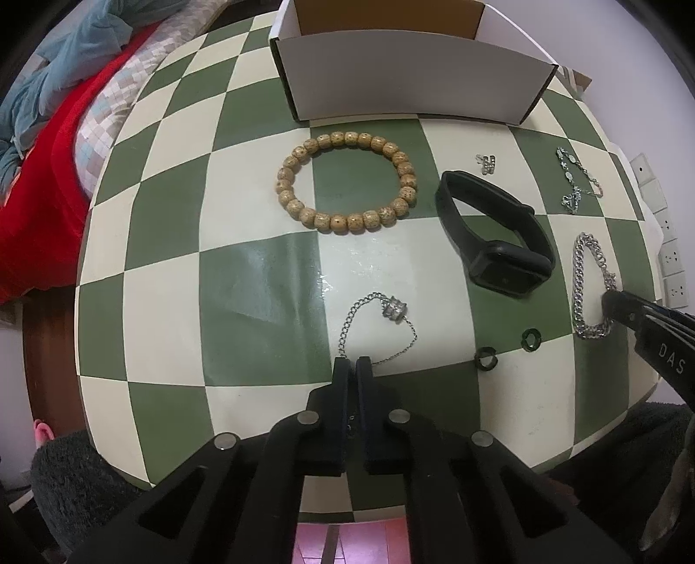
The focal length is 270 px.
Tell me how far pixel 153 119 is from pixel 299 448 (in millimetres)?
312

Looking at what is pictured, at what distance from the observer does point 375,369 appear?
0.13 meters

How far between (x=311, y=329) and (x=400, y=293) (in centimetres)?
4.9

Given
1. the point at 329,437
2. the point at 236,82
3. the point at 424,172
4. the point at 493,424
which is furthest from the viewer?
the point at 236,82

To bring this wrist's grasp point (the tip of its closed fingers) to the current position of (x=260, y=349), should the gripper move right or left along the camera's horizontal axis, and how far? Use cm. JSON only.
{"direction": "left", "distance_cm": 4.7}

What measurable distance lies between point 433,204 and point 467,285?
0.05m

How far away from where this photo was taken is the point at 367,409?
8.4 cm

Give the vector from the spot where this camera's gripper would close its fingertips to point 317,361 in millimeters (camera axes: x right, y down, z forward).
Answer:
(-16, -1, 1)

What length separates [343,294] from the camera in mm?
137

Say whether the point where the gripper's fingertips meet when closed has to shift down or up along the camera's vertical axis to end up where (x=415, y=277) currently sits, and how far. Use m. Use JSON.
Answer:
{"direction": "up", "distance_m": 0.044}

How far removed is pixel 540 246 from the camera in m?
0.12

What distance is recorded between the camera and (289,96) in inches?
5.19

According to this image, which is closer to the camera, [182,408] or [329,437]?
[329,437]

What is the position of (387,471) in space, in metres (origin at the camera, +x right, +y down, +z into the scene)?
(0.011, 0.052, 0.065)

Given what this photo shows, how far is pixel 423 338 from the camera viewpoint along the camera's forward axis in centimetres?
13.1

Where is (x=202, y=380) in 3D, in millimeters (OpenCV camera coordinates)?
(-85, 50, 132)

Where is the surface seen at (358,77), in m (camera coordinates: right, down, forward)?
(0.005, -0.131, 0.121)

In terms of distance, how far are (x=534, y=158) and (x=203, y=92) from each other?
29.9 centimetres

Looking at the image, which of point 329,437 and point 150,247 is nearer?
point 329,437

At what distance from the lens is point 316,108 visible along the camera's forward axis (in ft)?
0.47

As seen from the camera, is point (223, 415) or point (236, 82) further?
point (236, 82)

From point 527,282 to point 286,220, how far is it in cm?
13.5

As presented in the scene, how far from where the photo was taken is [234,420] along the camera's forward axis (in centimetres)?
12.8

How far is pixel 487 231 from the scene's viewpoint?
5.46 inches

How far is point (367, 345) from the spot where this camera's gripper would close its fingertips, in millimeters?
13

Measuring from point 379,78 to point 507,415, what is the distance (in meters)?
0.21

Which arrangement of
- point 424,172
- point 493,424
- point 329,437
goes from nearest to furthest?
point 329,437, point 493,424, point 424,172
